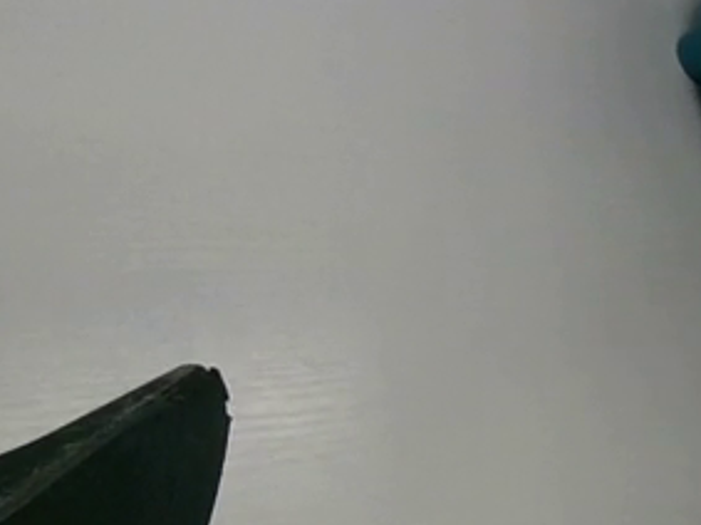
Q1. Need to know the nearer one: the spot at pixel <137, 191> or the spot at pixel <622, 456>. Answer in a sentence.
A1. It's the spot at pixel <137, 191>.

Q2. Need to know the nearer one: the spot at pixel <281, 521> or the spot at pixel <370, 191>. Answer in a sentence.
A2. It's the spot at pixel <281, 521>.

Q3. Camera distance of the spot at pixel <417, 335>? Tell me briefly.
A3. Looks like 42.3cm.

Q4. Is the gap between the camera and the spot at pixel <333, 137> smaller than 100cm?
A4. yes

